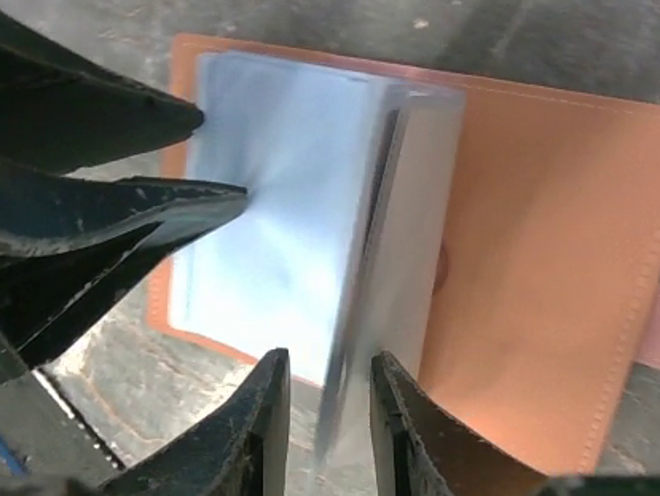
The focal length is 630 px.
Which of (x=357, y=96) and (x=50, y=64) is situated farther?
(x=357, y=96)

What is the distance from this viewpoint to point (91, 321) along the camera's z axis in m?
0.17

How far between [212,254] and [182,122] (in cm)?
4.4

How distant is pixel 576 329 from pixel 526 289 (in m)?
0.02

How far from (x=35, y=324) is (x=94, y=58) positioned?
12.2 cm

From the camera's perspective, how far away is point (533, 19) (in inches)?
6.26

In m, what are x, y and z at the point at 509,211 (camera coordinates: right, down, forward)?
(0.048, -0.010, 0.167)

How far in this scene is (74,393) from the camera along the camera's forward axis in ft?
0.91

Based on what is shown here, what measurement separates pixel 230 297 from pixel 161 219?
54 mm

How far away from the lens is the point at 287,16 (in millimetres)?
192

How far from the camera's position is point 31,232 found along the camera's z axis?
110 mm

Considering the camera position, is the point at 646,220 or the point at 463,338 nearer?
the point at 646,220

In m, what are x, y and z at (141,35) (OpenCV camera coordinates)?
(-0.065, -0.073, 0.221)

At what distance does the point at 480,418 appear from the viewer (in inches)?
7.15

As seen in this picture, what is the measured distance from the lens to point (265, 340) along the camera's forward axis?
0.678ft

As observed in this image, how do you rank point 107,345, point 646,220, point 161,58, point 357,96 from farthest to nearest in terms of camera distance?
point 107,345 > point 161,58 > point 357,96 > point 646,220

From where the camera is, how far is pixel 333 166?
182 millimetres

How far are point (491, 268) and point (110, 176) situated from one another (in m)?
0.15

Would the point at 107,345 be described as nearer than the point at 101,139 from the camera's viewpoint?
No

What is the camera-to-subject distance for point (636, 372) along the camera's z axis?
16.0cm

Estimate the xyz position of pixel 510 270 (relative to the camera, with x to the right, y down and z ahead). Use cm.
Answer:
(4.9, 0.6, 16.9)

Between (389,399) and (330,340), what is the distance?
86 millimetres

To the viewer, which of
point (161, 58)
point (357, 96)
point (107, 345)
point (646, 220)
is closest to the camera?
point (646, 220)
